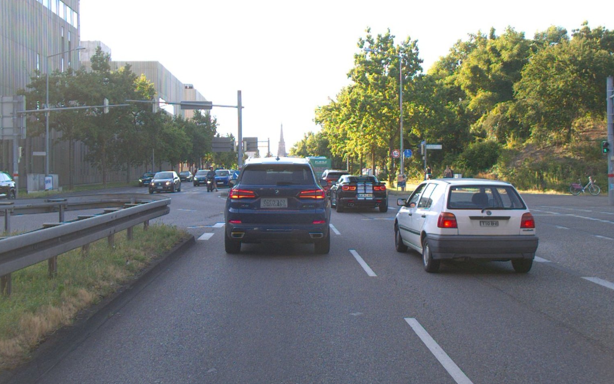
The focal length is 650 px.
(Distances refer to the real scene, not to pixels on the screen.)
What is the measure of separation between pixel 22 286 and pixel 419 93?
45.7 m

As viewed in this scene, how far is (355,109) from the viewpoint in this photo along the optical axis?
52.8 metres

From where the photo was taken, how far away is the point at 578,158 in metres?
48.0

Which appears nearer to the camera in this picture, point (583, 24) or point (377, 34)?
point (377, 34)

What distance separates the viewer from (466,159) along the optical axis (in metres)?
57.8

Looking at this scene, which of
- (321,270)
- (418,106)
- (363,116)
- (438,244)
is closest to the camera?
(438,244)

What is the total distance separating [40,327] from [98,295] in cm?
175

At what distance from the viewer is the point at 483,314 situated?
7476 millimetres

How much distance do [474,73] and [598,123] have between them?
1701cm

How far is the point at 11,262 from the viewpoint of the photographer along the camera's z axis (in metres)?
5.86

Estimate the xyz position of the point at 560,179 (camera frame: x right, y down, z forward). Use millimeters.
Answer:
(17267, -818, 45041)

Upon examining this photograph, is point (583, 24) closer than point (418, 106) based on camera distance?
No

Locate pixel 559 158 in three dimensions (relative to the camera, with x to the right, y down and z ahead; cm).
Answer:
(1866, -236, 4889)

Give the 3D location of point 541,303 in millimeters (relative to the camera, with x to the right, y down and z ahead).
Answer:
(2853, 1286, 8077)

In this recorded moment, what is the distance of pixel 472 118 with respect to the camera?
7253 centimetres

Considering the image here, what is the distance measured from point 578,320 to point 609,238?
9.06 meters

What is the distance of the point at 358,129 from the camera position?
62.8m

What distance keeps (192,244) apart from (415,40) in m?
40.2

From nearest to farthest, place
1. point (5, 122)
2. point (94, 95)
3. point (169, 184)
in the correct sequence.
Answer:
point (5, 122) < point (169, 184) < point (94, 95)

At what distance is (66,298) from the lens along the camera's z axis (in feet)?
22.0

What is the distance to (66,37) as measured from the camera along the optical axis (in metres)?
71.9

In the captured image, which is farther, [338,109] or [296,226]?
[338,109]

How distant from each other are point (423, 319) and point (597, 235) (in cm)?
1042
